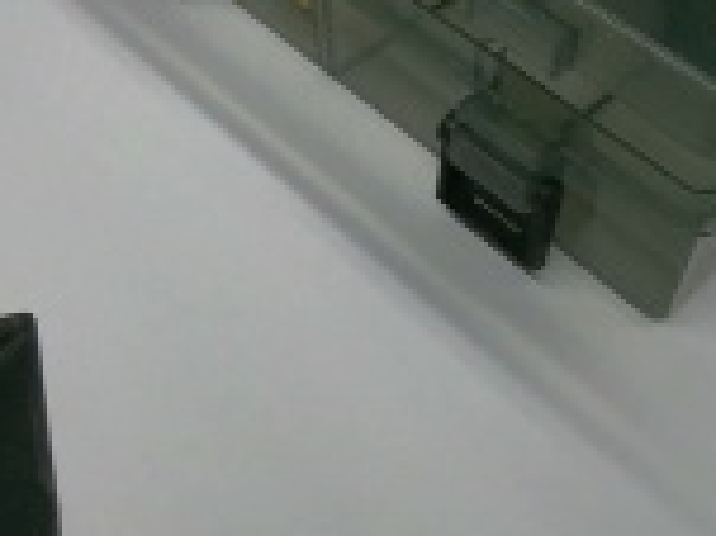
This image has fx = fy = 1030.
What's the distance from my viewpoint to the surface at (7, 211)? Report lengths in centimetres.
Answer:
roughly 22.1 cm
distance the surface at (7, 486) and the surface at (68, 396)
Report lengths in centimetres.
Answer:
roughly 11.3 cm
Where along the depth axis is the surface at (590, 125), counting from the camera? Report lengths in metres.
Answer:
roughly 0.173 m
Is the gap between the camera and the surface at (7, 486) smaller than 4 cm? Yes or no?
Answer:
no
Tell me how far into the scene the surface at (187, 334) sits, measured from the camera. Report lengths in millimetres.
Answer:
roughly 201 mm
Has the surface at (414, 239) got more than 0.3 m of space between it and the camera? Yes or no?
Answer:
no
